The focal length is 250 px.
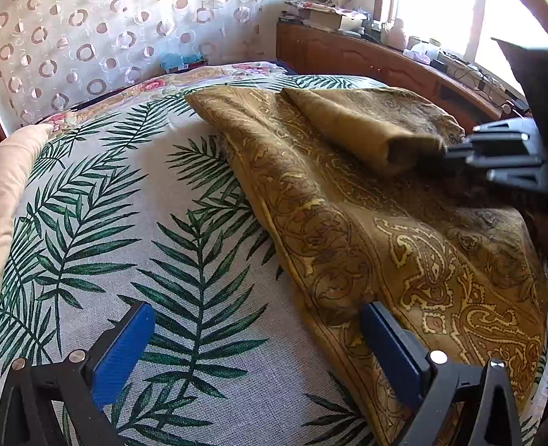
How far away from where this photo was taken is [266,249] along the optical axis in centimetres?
13.2

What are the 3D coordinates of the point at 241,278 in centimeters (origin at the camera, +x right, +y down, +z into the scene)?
(-1.6, 2.8, 11.9)

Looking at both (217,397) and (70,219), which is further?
(70,219)

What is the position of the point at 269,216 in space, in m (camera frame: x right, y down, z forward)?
(-0.003, -0.003, 0.129)

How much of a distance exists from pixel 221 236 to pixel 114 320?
2.92 inches

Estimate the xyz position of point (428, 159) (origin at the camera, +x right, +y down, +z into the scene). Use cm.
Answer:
(11.1, -4.6, 14.7)

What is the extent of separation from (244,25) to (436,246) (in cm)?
208.3

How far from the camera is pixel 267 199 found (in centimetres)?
13.2

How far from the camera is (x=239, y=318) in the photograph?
10.7 cm

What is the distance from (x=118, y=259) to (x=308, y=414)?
0.415 feet

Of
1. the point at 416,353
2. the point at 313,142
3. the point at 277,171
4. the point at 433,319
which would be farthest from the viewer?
the point at 313,142

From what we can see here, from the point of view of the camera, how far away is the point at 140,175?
0.164 meters

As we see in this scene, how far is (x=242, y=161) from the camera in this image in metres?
0.147

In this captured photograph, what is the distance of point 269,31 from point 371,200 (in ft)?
7.032

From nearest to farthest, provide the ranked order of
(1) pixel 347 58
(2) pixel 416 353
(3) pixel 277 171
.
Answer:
(2) pixel 416 353 → (3) pixel 277 171 → (1) pixel 347 58

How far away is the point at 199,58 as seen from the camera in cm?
143.0

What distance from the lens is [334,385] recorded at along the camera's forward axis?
0.294 ft

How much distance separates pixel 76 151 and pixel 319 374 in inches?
11.01

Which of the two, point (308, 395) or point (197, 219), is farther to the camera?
point (197, 219)

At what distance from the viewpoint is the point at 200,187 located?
15.7 centimetres

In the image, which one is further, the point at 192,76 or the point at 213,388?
the point at 192,76

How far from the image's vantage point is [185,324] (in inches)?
3.99

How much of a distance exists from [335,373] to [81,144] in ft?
0.968
